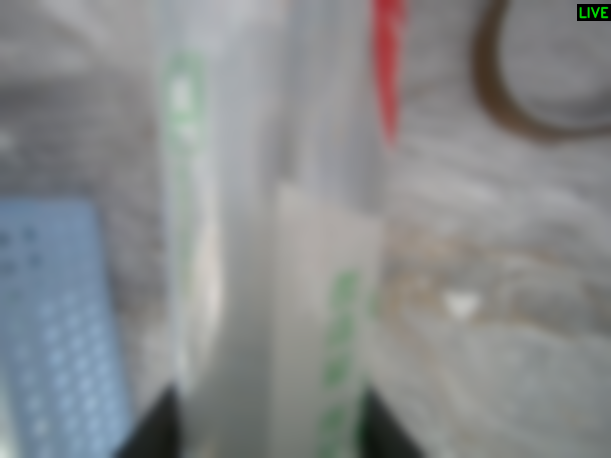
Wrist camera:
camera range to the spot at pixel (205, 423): 62 mm
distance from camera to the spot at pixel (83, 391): 163 mm
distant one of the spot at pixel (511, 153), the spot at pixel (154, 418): the spot at pixel (511, 153)
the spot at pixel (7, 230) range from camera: 118 mm
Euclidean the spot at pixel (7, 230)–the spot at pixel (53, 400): 102 mm
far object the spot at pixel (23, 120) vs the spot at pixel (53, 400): the spot at pixel (23, 120)
